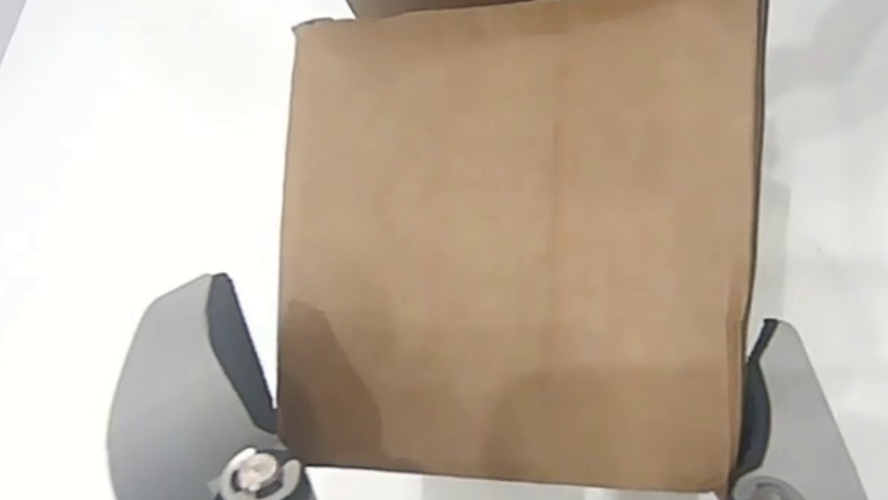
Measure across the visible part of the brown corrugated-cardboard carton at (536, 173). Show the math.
Physical size ≈ 8.2 cm
Edges: (287, 164), (756, 182)
Apparent size = √((756 - 287)² + (182 - 164)²) = 469 px
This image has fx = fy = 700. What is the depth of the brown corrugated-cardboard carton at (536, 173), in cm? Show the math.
Depth = focal length × physical size / apparent size = 700 × 8.2 / 469 = 12.2 cm
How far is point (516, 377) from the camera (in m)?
0.106
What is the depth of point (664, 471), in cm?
10.1
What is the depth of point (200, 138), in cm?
25.4
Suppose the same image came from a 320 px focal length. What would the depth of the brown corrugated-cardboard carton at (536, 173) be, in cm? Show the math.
Depth = focal length × physical size / apparent size = 320 × 8.2 / 469 = 5.6 cm
